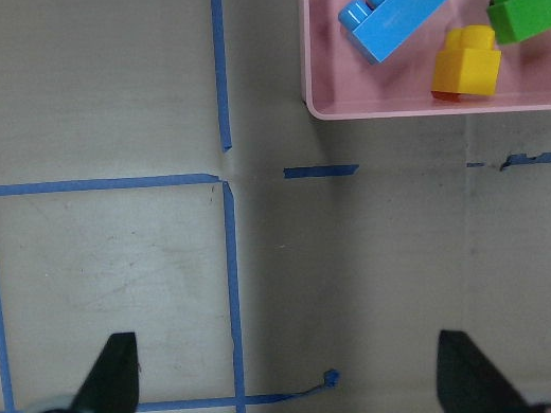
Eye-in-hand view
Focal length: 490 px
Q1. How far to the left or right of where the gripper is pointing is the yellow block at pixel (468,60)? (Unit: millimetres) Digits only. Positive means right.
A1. 167

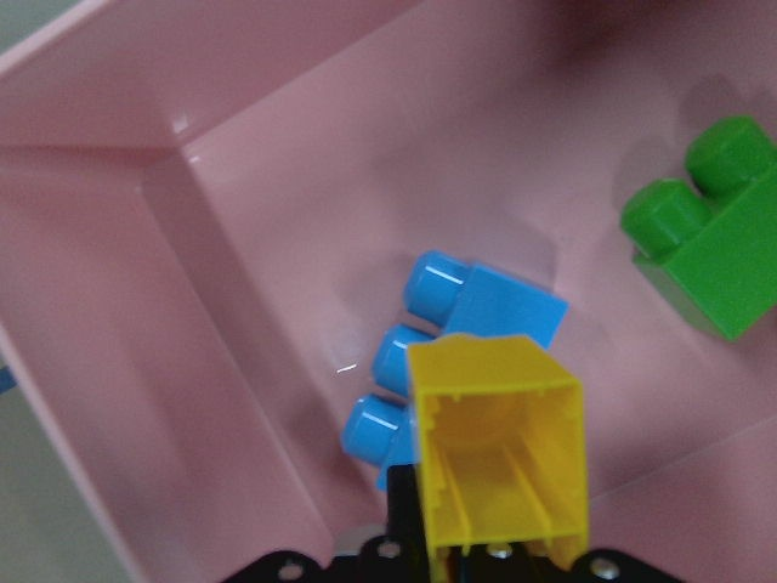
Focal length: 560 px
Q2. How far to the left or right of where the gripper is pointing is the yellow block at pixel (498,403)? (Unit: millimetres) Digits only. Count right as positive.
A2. 15

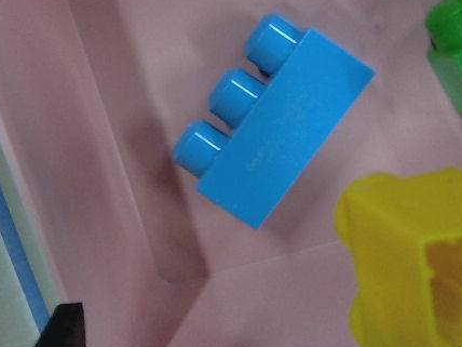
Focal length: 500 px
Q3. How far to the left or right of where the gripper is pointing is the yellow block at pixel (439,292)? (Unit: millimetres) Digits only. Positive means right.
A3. 55

